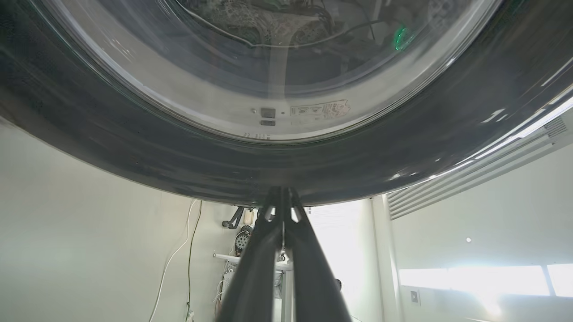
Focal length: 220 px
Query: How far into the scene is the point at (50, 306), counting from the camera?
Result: 45.1 centimeters
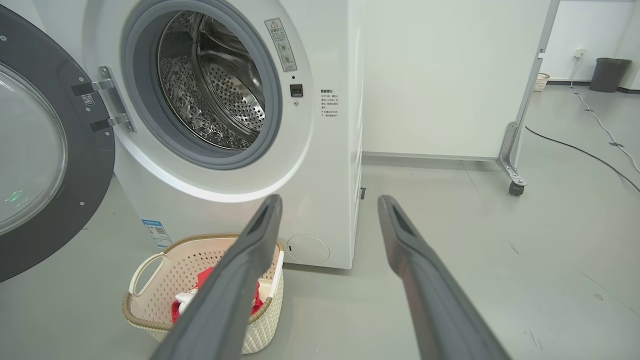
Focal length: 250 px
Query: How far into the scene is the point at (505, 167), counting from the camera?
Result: 96.1 centimeters
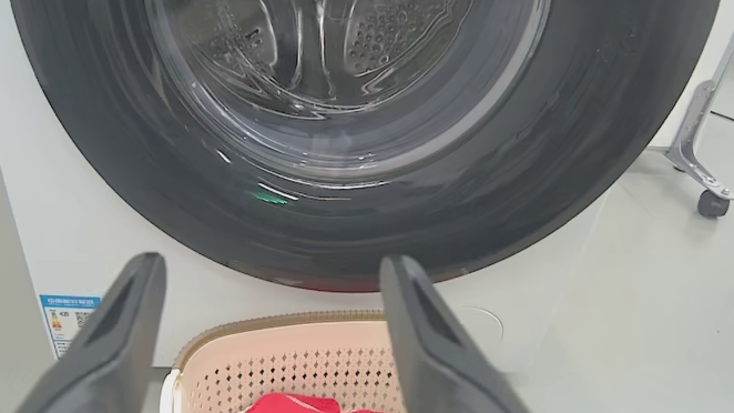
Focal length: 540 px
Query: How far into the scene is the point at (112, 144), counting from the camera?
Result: 42.4 centimeters
